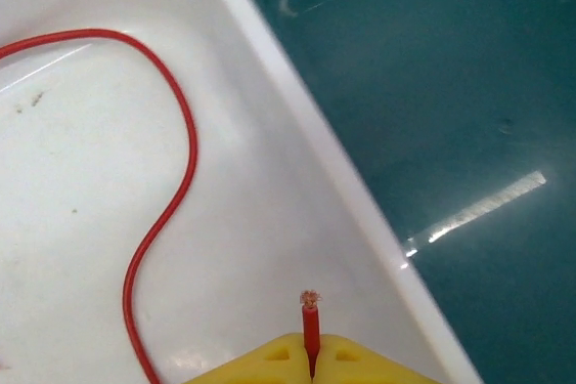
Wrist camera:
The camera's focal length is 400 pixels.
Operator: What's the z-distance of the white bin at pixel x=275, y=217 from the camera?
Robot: roughly 152 mm
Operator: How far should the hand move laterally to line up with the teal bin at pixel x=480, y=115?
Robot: right 68 mm
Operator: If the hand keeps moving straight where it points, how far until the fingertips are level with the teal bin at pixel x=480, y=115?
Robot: roughly 95 mm
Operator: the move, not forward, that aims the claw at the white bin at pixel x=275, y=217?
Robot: left 14 mm, up 3 mm
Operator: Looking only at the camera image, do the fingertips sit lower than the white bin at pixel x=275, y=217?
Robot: yes
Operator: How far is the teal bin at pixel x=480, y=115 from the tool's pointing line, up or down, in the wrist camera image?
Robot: up 35 mm
